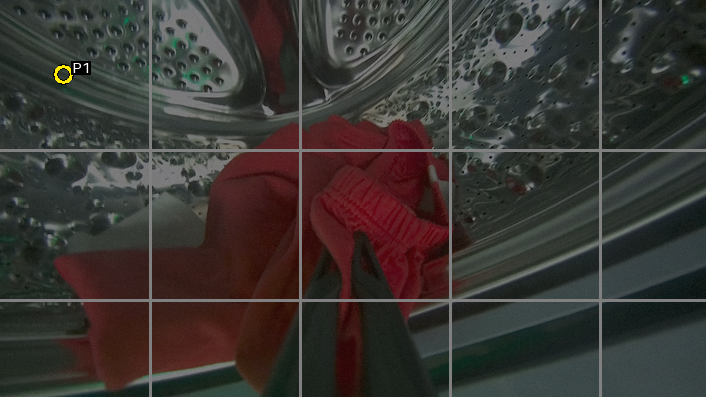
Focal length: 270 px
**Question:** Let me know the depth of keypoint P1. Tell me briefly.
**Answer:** About 209mm.

